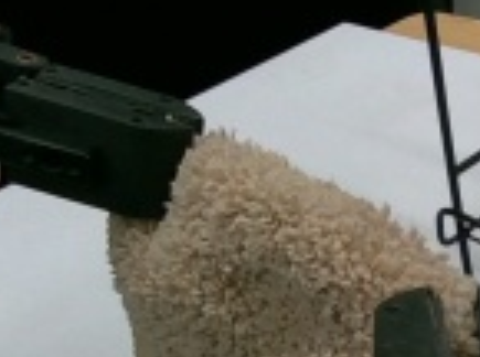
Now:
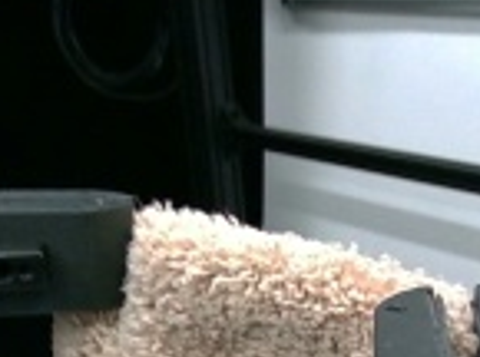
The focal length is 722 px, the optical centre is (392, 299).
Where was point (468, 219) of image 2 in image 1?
out of view
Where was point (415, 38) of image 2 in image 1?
out of view
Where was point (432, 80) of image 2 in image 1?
out of view
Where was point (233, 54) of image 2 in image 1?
out of view
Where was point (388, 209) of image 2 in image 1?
out of view
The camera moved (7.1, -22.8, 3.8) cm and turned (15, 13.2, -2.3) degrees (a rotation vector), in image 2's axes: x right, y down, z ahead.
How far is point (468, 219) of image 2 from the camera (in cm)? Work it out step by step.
Same point in image 1: out of view, so can't triangulate
Depth by eye ≈ 154.1 cm
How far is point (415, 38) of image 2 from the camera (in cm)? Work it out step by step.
Same point in image 1: out of view, so can't triangulate
Depth by eye ≈ 144.6 cm
